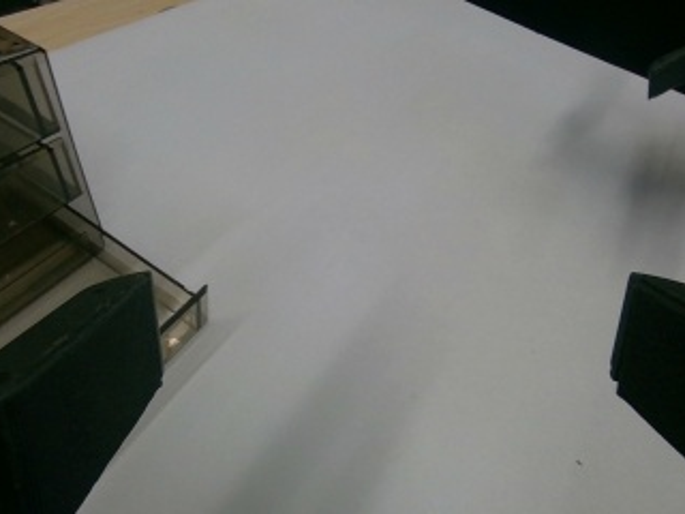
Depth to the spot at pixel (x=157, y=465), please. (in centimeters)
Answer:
17.9
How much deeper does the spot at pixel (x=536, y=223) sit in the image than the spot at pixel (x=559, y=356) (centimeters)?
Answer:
6.1
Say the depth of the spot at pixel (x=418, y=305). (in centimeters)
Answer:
24.7
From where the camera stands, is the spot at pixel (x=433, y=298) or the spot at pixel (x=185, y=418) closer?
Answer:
spot at pixel (x=185, y=418)
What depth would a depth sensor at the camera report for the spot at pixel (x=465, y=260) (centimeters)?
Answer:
27.3
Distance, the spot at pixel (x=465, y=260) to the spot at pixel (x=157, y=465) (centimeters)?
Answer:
18.9
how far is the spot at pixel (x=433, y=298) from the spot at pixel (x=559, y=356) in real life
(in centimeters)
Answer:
7.2
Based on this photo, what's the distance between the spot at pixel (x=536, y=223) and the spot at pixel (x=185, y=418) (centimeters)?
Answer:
23.9
